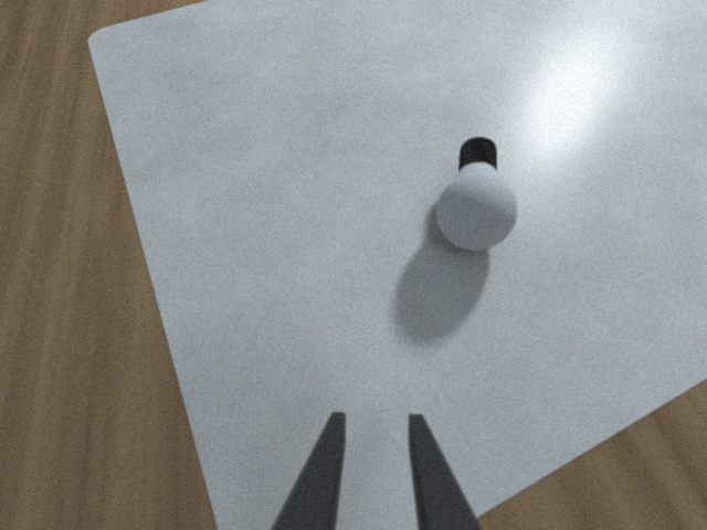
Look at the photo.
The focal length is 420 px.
the bulb located at column 477, row 200 camera distance - 134 mm
the point at column 548, row 198 depth - 166 mm
nearest to cam (the point at column 312, row 135|the point at column 268, row 396) - the point at column 268, row 396
farther item, the point at column 360, row 411 vs the point at column 156, row 18 - the point at column 156, row 18
front-most of the point at column 262, row 476, the point at column 71, row 12 - the point at column 262, row 476
est. distance the point at column 156, row 18 to the bulb located at column 477, row 200 - 221 mm
